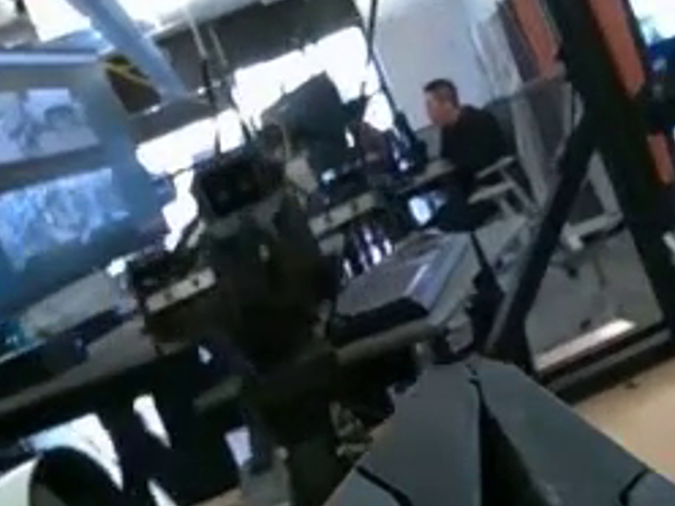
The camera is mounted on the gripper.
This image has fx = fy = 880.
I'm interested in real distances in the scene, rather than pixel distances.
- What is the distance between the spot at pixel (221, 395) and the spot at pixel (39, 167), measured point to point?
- 0.61 m
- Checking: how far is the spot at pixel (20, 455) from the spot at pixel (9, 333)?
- 0.18 m
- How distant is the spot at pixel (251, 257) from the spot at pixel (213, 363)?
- 0.63 m
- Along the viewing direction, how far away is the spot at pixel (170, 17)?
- 5.18 m
